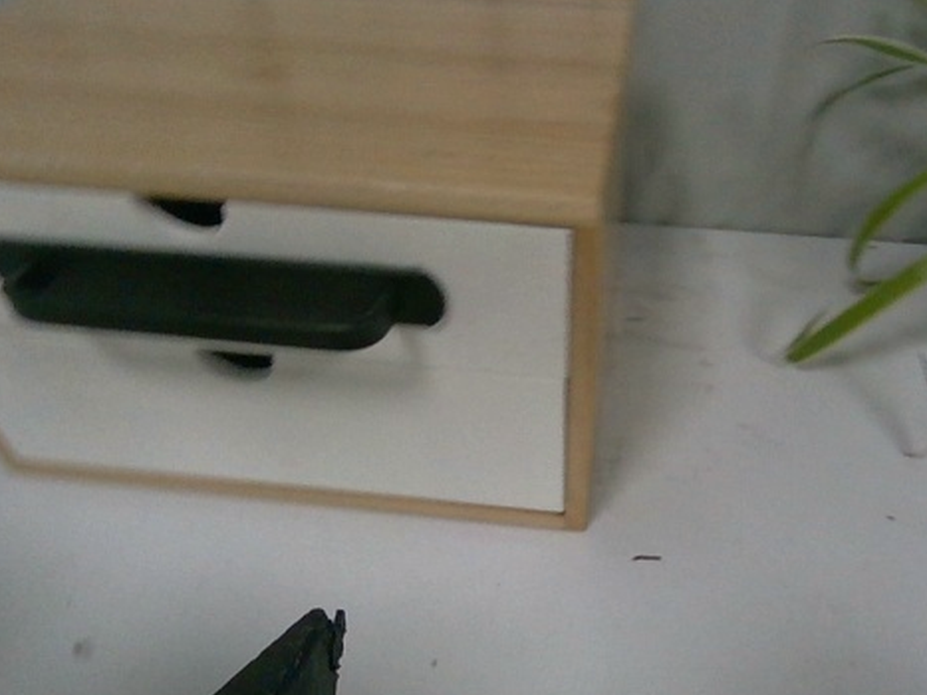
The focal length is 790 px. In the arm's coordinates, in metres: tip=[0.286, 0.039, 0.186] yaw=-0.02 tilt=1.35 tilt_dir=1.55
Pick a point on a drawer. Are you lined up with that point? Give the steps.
Drawer: at (493, 271)
Spot straight below the gripper: below the picture
Offset right in the picture ≈ -0.036 m
Offset up in the picture ≈ 0.224 m
Picture right, in the arm's axes = (cos(yaw), sin(yaw)) = (cos(-0.02), sin(-0.02)) = (1.000, -0.020)
Picture up, in the arm's axes = (-sin(yaw), cos(yaw)) = (0.020, 1.000)
Move = offset right × picture right + offset up × picture up = -0.036 × (1.000, -0.020) + 0.224 × (0.020, 1.000) = (-0.032, 0.225) m
Goal = tip + move = (0.286, 0.039) + (-0.032, 0.225) = (0.254, 0.264) m
Length of the move = √((-0.032)² + 0.225²) = 0.227 m
Lined up (within 0.02 m)? 0.227 ≥ 0.02, so no
